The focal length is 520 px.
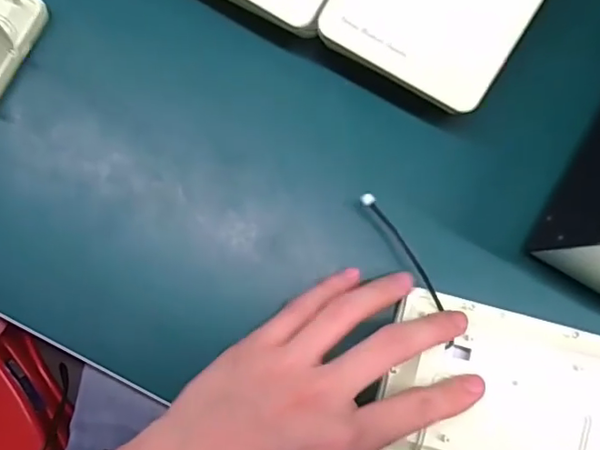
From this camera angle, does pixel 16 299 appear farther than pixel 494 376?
No

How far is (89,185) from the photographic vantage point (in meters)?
0.306

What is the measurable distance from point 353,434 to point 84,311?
0.166 metres

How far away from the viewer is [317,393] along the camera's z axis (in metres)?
0.266

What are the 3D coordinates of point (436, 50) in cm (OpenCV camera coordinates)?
(7.2, -9.5, 31.3)

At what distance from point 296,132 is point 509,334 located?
0.168m

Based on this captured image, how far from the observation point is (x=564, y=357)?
0.323m

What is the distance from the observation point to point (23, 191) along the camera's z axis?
295 millimetres

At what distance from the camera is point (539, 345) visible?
0.321 m

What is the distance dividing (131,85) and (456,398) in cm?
26.0

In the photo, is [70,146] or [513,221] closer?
[70,146]

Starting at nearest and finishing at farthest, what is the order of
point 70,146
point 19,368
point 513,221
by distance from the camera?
point 70,146
point 513,221
point 19,368

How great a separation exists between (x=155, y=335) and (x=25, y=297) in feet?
0.266

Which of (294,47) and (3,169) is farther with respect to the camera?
(294,47)

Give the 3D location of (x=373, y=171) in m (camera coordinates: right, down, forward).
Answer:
(0.042, -0.032, 0.333)

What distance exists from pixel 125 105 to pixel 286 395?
0.196 m

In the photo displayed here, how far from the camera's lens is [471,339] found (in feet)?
1.027

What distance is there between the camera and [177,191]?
31.4 cm

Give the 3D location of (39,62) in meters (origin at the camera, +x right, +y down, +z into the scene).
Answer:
(-0.163, -0.102, 0.309)

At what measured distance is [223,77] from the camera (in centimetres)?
32.5

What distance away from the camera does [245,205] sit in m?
0.322

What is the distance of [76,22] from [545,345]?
338 mm

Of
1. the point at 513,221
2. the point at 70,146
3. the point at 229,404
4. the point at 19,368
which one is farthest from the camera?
the point at 19,368
